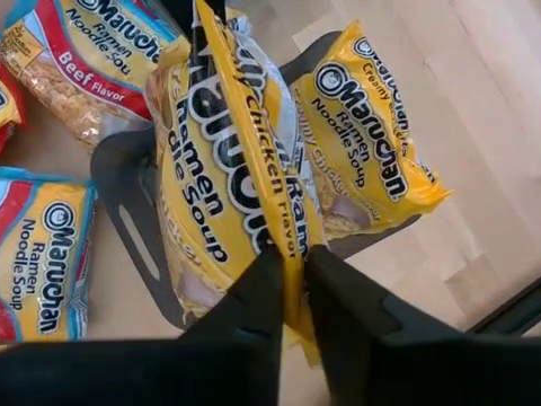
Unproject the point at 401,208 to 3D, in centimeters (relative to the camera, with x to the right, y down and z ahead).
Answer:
(8.1, 0.3, 22.6)

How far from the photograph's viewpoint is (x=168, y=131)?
5.03 inches

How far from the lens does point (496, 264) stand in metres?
0.344

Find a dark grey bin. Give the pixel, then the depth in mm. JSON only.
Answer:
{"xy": [139, 186], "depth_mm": 292}

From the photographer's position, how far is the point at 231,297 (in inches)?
2.83

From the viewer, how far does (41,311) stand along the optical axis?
10.31 inches

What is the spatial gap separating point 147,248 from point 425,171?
190 mm

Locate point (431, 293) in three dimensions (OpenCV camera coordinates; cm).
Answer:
(14.8, 8.4, 33.8)

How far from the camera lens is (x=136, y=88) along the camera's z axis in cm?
26.1

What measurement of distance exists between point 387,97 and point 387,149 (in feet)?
0.102

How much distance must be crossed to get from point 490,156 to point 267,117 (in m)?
0.308

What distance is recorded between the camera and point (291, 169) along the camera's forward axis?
0.378 ft

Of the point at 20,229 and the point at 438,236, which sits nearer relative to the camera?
the point at 20,229

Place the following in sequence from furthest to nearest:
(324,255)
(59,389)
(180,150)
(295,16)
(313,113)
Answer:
(295,16) → (313,113) → (180,150) → (324,255) → (59,389)

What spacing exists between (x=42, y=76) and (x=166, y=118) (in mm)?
187

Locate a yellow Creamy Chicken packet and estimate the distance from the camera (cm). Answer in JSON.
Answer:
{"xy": [372, 117], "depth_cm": 22.2}

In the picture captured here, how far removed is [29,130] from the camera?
0.293 metres

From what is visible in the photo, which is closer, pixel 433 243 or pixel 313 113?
pixel 313 113

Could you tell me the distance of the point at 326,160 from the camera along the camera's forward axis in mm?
261
